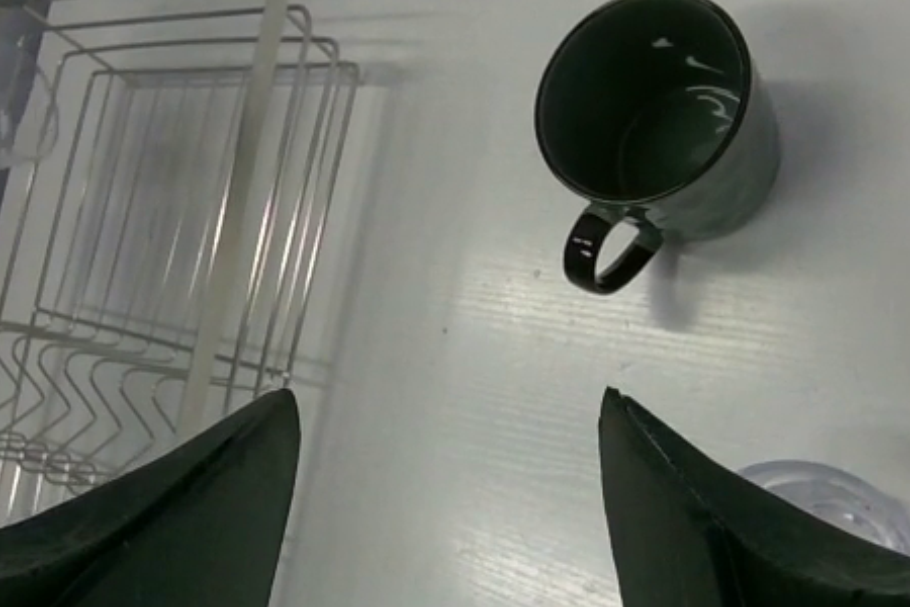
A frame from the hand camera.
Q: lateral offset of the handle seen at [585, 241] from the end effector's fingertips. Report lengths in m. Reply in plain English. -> Measured left/right from the fingertips, the handle seen at [585, 241] sits 0.050 metres right.
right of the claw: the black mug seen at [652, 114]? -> Yep.
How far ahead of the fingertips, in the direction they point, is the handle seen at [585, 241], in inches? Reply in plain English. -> The axial distance from the jaws to the handle seen at [585, 241] is 6.0 inches.
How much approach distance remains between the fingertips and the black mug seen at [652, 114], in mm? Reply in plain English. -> Depth-wise, along the approach, the black mug seen at [652, 114] lies in front of the fingers by 253 millimetres.
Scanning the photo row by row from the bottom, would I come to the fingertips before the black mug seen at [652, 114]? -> Yep.
